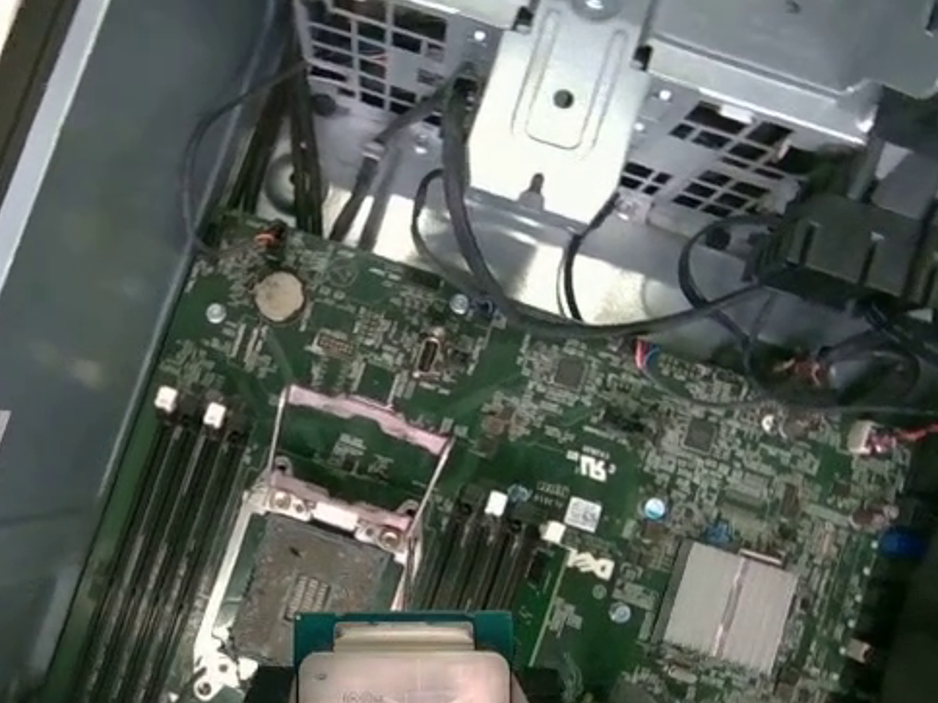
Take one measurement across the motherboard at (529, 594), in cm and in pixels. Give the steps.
True span ≈ 30.1 cm
Opposite edges: (120, 472), (837, 687)
Apparent span = √((837 - 120)² + (687 - 472)²) = 749 px
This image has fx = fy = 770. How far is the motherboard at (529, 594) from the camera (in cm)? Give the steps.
Depth = focal length · true span / apparent span = 770 · 30.1 / 749 = 30.9 cm
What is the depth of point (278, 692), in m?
0.143
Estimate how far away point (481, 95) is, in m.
0.243
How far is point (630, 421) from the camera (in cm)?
30.9
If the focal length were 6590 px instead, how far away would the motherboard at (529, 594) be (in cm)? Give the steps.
Depth = focal length · true span / apparent span = 6590 · 30.1 / 749 = 264.8 cm
